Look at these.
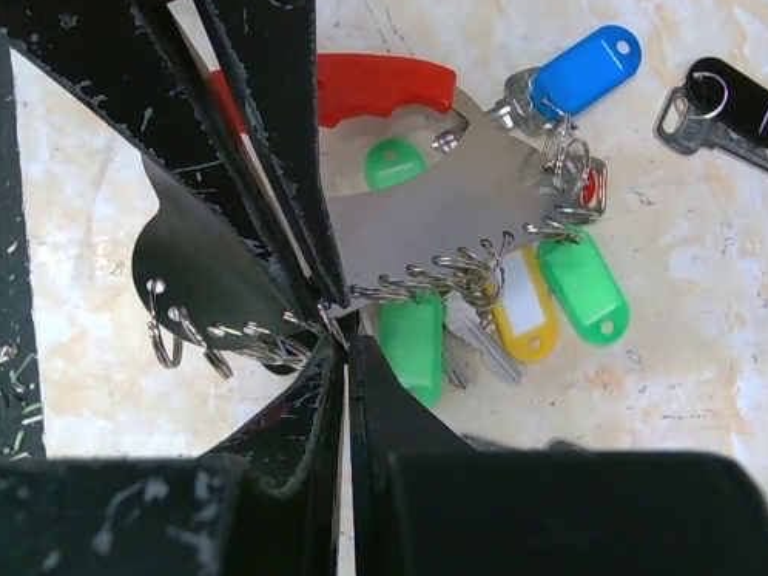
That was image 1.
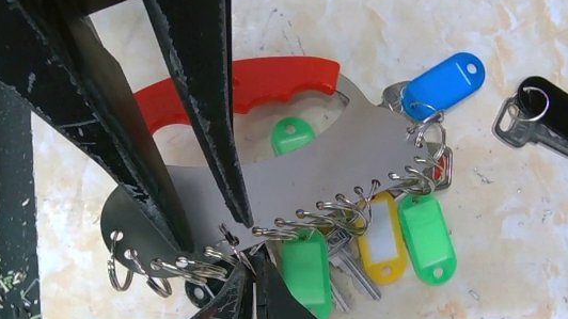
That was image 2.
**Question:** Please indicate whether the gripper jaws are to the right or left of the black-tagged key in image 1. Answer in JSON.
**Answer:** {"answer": "left"}

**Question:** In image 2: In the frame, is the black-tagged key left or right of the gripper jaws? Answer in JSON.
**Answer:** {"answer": "right"}

